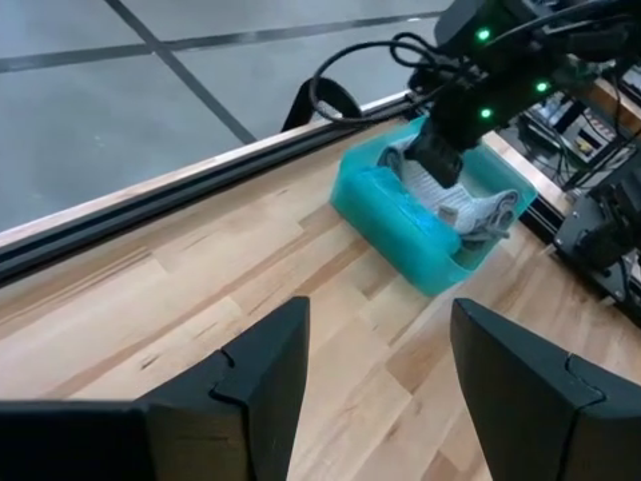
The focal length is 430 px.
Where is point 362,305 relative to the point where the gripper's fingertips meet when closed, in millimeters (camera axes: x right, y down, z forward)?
(24, 44, 315)

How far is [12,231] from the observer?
1.099ft

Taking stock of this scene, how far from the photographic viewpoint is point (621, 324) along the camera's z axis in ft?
1.865

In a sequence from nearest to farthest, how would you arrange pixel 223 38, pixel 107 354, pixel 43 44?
pixel 107 354 < pixel 43 44 < pixel 223 38

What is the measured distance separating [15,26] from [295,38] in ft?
4.409

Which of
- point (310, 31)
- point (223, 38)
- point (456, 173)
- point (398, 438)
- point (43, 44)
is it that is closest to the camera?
point (398, 438)

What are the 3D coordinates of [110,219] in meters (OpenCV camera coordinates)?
(-0.173, -0.017, 0.367)

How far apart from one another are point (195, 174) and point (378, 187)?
18.3cm

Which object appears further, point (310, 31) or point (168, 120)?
point (310, 31)

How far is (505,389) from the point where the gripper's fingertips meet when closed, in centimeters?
3.7

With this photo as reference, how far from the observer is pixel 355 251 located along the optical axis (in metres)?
0.463

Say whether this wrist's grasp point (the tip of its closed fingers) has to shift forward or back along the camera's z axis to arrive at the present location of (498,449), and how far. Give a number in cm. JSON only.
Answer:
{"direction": "back", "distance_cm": 3.0}

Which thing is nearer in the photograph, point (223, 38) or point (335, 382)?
point (335, 382)

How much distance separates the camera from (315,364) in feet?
1.204

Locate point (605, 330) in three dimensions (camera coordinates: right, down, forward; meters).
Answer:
(0.379, 0.120, 0.546)

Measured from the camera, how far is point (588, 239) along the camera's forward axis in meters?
0.591

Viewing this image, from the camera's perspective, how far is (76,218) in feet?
1.165

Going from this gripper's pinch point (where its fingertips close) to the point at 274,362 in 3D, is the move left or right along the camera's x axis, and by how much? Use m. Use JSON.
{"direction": "left", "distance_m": 0.025}

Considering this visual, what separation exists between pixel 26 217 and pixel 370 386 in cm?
125.5

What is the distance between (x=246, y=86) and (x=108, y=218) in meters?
1.830

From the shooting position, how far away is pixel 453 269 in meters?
0.430

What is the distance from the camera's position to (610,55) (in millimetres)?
350

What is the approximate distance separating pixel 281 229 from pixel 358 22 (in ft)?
9.907

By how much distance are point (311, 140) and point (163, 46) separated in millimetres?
1774

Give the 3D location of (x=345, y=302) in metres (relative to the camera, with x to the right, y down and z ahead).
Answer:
(0.024, 0.060, 0.417)

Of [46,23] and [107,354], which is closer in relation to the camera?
[107,354]

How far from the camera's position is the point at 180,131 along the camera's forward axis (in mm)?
1704
